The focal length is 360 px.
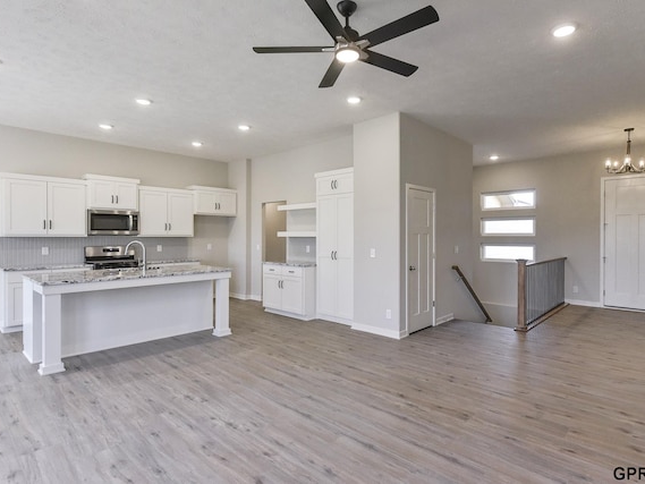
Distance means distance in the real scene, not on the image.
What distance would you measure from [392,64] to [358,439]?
2.76m

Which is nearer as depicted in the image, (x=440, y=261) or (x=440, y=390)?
(x=440, y=390)

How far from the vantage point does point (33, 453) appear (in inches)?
92.3

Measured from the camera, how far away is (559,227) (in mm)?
7237

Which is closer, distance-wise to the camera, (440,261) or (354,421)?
(354,421)

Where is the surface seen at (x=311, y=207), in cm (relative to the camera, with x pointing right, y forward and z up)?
(-19, 636, 59)

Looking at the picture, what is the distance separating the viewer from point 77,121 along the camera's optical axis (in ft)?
17.5

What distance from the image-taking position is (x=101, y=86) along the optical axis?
4.08m

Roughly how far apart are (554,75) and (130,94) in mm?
4650

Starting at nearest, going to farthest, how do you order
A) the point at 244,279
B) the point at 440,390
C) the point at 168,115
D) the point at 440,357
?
the point at 440,390 < the point at 440,357 < the point at 168,115 < the point at 244,279

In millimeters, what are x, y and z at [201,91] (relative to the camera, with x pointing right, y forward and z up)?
(-1393, 4212, 1733)

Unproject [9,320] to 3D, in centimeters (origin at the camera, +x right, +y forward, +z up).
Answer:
(-439, 518, -110)

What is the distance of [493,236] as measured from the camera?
8.17 metres

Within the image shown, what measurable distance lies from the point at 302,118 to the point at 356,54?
2.59m

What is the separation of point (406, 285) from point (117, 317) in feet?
12.1

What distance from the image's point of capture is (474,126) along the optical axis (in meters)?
5.41

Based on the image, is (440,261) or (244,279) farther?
(244,279)

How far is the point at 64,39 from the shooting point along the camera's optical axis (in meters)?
3.09

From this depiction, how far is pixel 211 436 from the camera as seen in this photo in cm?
254

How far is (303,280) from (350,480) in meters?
3.97

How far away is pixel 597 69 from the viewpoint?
3.53 metres

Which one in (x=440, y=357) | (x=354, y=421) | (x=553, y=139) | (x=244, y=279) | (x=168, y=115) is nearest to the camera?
(x=354, y=421)

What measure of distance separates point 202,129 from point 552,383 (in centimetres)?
559
